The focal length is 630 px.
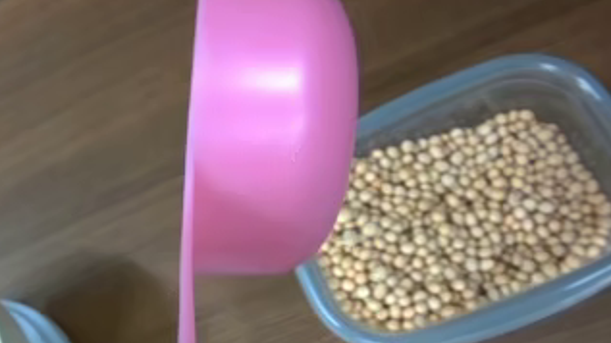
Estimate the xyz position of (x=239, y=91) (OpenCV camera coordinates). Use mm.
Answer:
(-11, -13, 107)

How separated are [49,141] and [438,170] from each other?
0.287 metres

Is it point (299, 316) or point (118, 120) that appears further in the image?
point (118, 120)

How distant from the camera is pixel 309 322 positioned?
1.224ft

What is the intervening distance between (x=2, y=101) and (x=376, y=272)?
0.344 metres

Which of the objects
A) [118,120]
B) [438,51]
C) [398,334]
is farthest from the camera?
[118,120]

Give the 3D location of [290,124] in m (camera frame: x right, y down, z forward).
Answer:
(-0.003, -0.008, 0.109)

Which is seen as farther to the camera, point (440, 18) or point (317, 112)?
point (440, 18)

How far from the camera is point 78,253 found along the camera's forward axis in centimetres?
41.9

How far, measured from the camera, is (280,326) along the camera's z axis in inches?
14.78

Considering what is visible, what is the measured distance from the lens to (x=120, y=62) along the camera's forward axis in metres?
0.469

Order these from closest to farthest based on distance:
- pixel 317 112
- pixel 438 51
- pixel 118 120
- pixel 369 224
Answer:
pixel 317 112 < pixel 369 224 < pixel 438 51 < pixel 118 120

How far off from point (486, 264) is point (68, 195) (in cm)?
28.6

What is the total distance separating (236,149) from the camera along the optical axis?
0.350ft

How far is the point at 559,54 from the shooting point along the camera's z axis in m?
0.404

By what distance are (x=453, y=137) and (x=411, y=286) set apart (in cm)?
8.9

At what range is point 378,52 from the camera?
0.427 metres

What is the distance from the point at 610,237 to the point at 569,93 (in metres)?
0.070

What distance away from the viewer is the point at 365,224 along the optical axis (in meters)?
0.320

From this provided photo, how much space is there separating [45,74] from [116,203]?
0.136m

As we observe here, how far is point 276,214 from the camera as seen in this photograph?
11.3 cm

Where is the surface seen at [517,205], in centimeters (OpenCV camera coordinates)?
(10.3, 1.8, 33.6)

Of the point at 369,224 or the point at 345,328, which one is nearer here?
the point at 345,328
